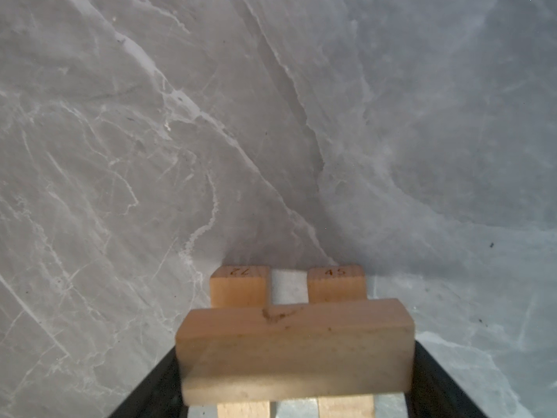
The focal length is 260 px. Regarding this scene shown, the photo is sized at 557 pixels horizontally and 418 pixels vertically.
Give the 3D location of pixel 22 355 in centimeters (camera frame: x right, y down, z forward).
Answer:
(-13.5, 7.3, 15.2)

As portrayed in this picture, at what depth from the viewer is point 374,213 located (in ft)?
0.384

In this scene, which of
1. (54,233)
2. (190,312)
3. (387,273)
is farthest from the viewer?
(54,233)

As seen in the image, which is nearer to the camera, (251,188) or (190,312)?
(190,312)

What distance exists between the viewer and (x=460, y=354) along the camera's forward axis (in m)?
0.119

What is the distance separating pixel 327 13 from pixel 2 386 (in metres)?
0.244

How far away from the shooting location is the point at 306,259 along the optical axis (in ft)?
0.407

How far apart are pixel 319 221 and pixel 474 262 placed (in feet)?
0.236

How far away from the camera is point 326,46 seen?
0.367ft

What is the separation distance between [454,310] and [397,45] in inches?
4.50

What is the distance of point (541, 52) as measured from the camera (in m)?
0.100

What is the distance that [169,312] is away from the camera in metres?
0.137

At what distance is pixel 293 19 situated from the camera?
4.44 inches

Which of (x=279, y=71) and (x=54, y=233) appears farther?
(x=54, y=233)

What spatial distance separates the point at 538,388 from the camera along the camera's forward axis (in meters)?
0.115

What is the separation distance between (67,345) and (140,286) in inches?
2.06

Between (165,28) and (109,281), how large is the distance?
11.7 cm

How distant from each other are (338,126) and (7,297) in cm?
18.7

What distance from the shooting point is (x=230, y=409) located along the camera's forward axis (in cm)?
12.1

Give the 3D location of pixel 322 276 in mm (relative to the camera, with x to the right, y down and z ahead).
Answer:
(19, 27, 112)

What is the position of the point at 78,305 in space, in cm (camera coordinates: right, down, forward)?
(-10.1, 4.6, 14.4)

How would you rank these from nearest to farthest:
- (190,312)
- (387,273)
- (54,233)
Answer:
1. (190,312)
2. (387,273)
3. (54,233)
